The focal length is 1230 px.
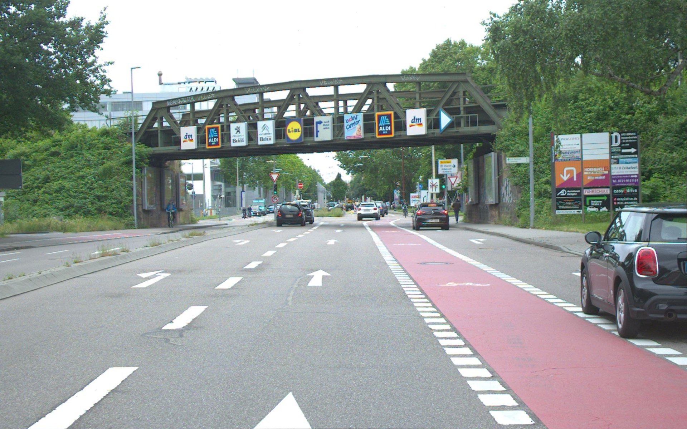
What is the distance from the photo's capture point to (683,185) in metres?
54.4

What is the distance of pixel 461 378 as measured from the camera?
34.1ft

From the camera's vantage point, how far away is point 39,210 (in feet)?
254

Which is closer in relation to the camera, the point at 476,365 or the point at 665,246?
the point at 476,365

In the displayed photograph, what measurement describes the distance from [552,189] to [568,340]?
147 feet

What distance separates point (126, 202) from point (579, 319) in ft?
209

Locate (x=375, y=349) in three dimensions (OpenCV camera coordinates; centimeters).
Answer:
(34, 139, 1225)

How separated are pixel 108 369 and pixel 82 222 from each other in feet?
197

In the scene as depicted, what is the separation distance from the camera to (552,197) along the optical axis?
57.2 m

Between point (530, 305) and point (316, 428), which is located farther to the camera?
point (530, 305)

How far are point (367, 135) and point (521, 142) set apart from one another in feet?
40.1

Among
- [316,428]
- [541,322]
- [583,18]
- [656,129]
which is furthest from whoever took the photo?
[656,129]

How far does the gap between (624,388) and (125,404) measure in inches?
158

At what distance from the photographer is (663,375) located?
10517mm

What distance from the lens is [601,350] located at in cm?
1224

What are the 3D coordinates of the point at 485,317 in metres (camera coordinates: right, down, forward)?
(1.82, 1.34, 15.44)

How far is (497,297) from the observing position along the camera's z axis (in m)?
18.5

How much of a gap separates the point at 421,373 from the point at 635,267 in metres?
2.99

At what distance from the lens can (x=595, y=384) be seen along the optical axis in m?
10.1

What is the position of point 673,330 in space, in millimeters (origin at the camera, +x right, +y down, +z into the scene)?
(3268, 1179, 12067)

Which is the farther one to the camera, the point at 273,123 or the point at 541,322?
the point at 273,123

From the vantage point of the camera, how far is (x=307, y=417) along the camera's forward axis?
858cm

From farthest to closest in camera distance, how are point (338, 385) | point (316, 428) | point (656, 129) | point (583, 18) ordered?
point (656, 129), point (583, 18), point (338, 385), point (316, 428)
